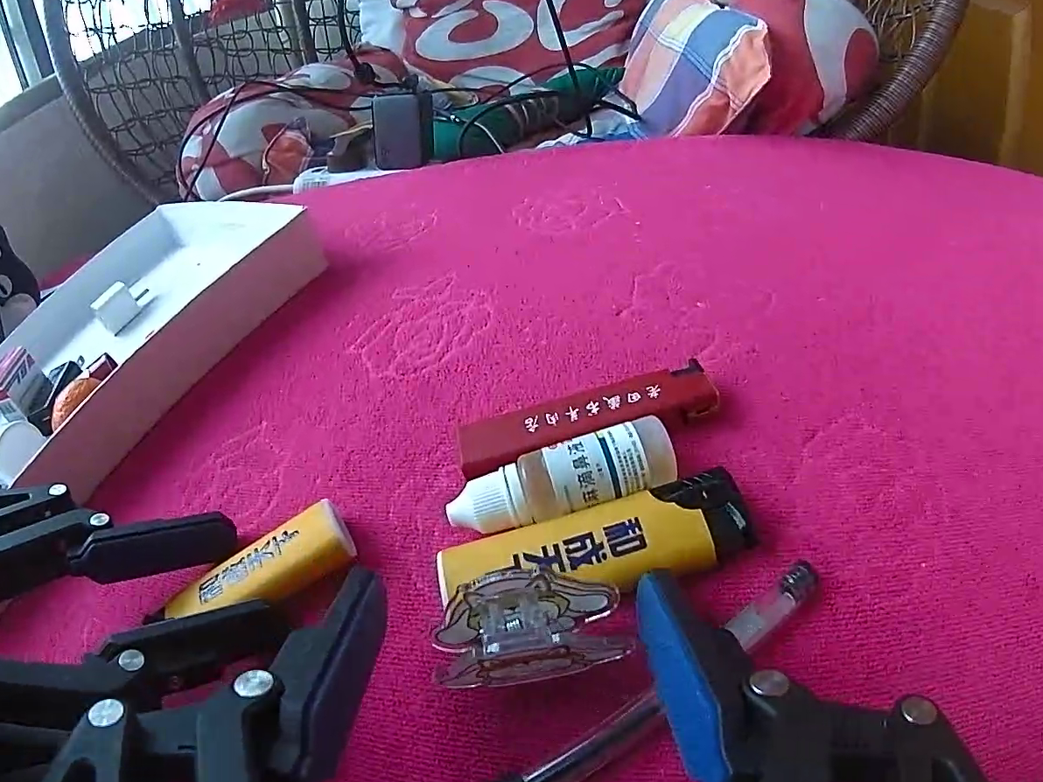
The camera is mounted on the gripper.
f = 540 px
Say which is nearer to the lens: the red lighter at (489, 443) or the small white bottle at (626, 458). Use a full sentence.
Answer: In the depth comparison of the red lighter at (489, 443) and the small white bottle at (626, 458), the closer one is the small white bottle.
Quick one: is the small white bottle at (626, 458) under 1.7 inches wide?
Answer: Yes.
